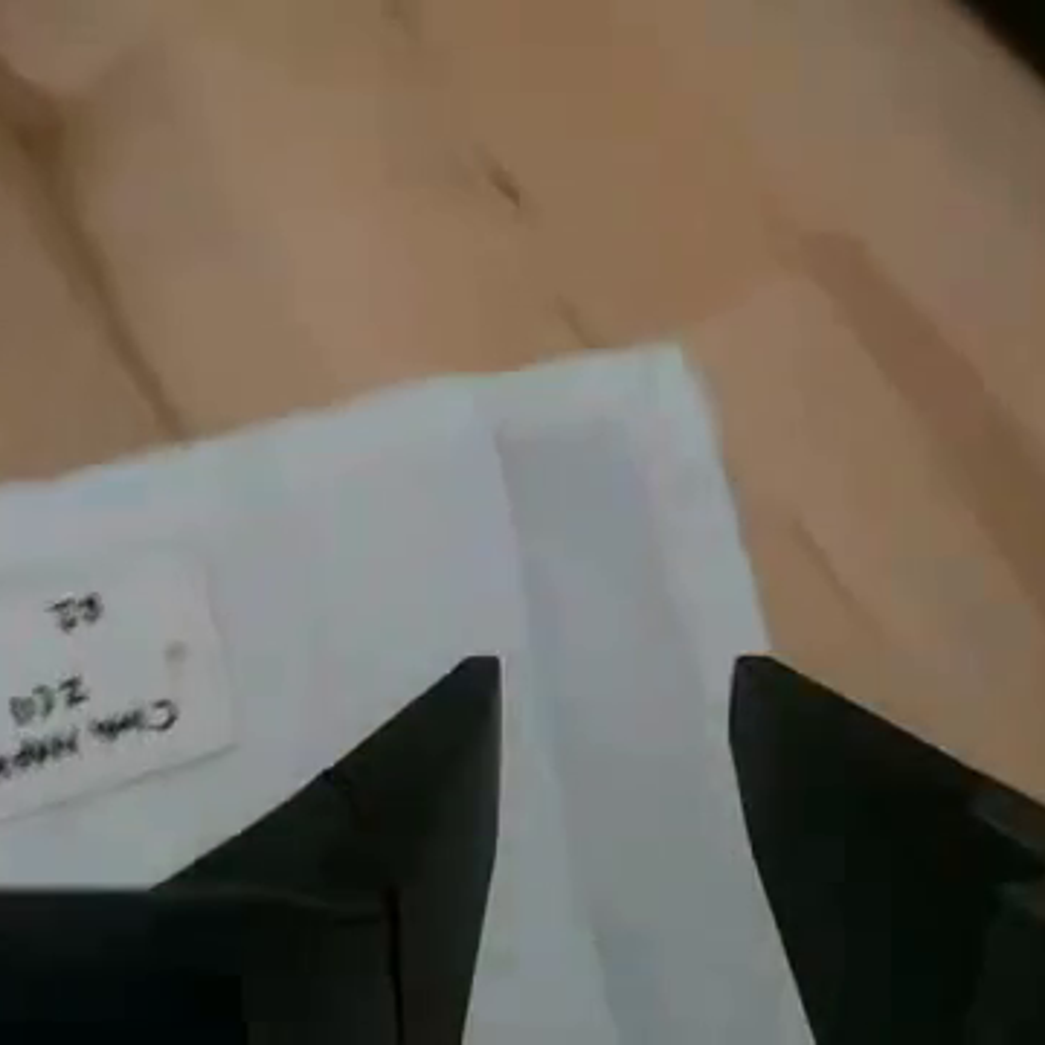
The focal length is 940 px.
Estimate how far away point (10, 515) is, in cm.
17.2
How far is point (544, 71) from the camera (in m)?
0.194
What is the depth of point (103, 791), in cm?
15.6
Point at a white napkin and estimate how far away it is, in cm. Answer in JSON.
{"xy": [451, 521], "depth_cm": 16.6}
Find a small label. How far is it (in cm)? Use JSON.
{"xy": [65, 686], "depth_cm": 16.2}
